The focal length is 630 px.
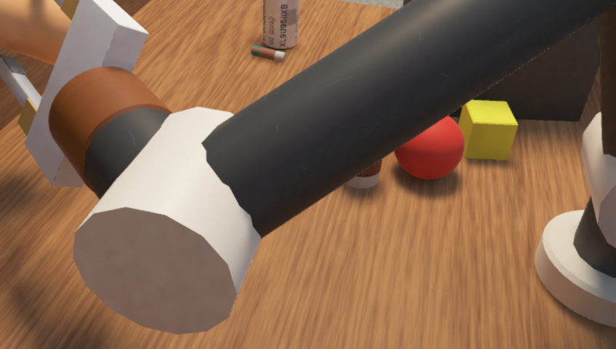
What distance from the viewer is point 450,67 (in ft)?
1.164

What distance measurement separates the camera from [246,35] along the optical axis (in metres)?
0.957

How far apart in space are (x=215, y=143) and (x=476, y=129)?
422 mm

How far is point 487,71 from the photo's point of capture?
365mm

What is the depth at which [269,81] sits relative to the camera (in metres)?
0.845

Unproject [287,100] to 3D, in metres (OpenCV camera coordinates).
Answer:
(-0.012, -0.042, 0.356)

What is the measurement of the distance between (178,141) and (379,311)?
0.259 m

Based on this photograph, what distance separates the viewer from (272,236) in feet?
1.973

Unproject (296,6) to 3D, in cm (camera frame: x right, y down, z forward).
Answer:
(-1.7, -23.8, 89.1)

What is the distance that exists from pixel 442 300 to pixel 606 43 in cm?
24.7

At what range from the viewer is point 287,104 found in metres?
0.354

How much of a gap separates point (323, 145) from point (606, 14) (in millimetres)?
233

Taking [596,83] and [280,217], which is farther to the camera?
[596,83]

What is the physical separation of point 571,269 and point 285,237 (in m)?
0.256

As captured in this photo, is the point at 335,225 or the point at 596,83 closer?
the point at 335,225

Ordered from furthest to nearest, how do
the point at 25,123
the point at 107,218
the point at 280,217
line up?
the point at 25,123, the point at 280,217, the point at 107,218

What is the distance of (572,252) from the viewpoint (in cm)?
55.5

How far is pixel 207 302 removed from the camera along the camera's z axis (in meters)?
0.340

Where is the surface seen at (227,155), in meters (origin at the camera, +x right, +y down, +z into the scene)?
(-0.045, -0.010, 0.348)

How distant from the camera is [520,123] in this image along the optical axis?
31.28 inches

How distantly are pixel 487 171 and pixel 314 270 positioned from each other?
258 millimetres

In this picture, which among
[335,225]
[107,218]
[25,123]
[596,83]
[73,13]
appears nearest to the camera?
[107,218]
